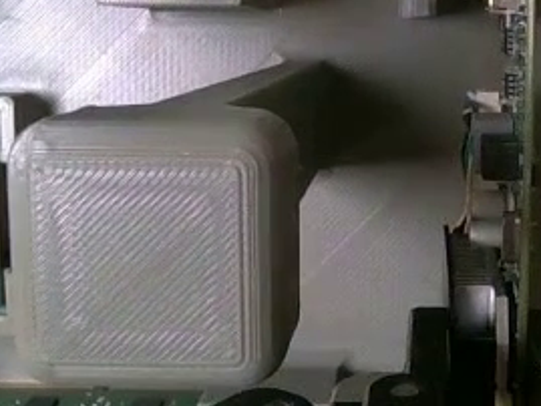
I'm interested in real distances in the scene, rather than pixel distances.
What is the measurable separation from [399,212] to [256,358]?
5.61 inches

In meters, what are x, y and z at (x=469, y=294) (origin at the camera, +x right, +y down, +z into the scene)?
(0.037, 0.017, 0.145)

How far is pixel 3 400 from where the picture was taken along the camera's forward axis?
0.245m

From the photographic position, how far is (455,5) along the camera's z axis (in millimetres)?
203

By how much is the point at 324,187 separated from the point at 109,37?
73 millimetres

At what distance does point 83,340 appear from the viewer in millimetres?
89

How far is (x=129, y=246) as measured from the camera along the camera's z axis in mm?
86

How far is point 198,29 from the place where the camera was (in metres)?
0.221

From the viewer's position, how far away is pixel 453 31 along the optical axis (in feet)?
0.692

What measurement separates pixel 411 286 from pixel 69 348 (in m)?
0.152

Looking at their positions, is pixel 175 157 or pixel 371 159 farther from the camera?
pixel 371 159

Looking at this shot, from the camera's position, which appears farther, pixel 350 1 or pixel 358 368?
pixel 358 368

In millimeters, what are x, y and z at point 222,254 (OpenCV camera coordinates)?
(-5, 5, 84)

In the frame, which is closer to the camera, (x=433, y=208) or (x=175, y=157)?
(x=175, y=157)

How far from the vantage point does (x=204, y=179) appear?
0.083 m

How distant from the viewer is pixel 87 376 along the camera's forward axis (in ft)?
0.297

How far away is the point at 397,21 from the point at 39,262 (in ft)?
0.486
